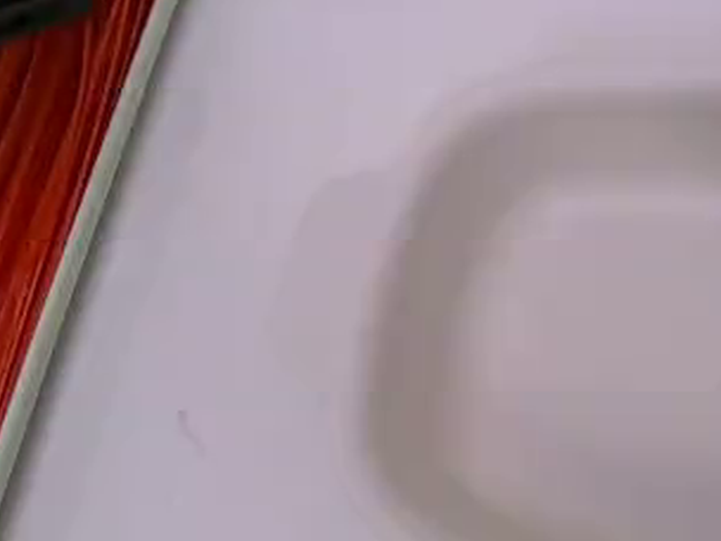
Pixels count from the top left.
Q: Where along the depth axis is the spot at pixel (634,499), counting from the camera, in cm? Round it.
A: about 24 centimetres
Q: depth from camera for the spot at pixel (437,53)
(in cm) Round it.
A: about 32 centimetres
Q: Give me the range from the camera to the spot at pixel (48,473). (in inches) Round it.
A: about 13 inches
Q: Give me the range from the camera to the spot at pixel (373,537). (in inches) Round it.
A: about 11 inches
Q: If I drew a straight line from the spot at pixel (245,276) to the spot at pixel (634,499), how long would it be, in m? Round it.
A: about 0.15 metres
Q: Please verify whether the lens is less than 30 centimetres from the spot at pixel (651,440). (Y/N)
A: Y
